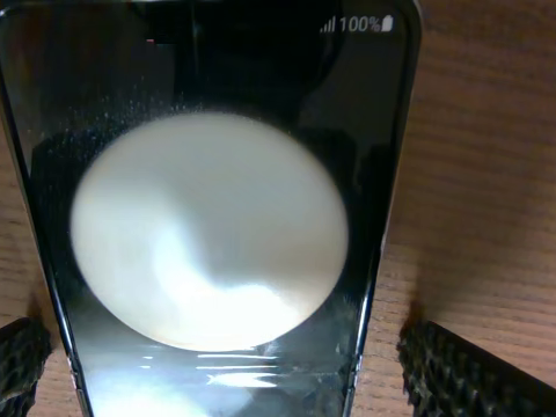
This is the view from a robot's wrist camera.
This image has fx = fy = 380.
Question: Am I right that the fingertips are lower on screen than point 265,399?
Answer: nope

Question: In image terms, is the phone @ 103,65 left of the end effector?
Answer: yep

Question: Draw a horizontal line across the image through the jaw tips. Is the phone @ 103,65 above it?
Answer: yep

